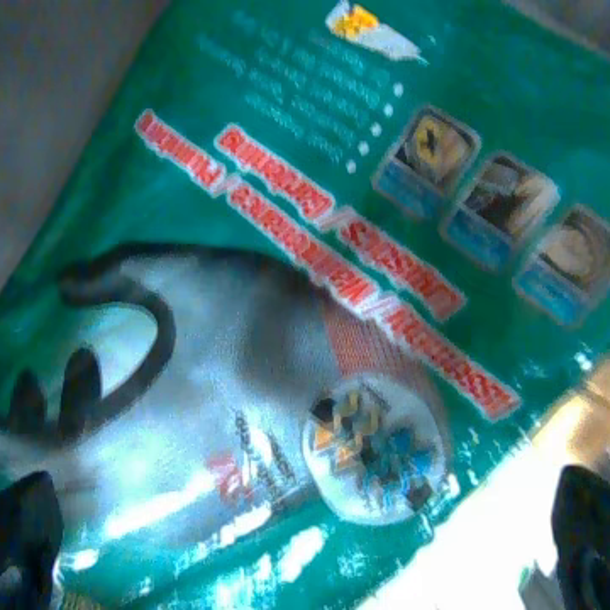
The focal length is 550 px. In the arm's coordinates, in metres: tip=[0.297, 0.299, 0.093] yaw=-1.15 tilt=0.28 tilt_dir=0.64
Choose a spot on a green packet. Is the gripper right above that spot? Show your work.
Green packet: pixel (261, 409)
Where the gripper would land: (315, 429)
Gap right in the picture ≈ -0.013 m
Gap up in the picture ≈ 0.003 m
Picture right, in the arm's axes = (cos(yaw), sin(yaw)) = (cos(-1.15), sin(-1.15)) = (0.408, -0.913)
Picture up, in the arm's axes = (-sin(yaw), cos(yaw)) = (0.913, 0.408)
Move = gap right · picture right + gap up · picture up = -0.013 · (0.408, -0.913) + 0.003 · (0.913, 0.408) = (-0.003, 0.013) m
Goal = tip + move = (0.297, 0.299) + (-0.003, 0.013) = (0.294, 0.312) m
Distance to move = √((-0.003)² + 0.013²) = 0.013 m
Lined up (within 0.02 m)? 0.013 < 0.02, so yes
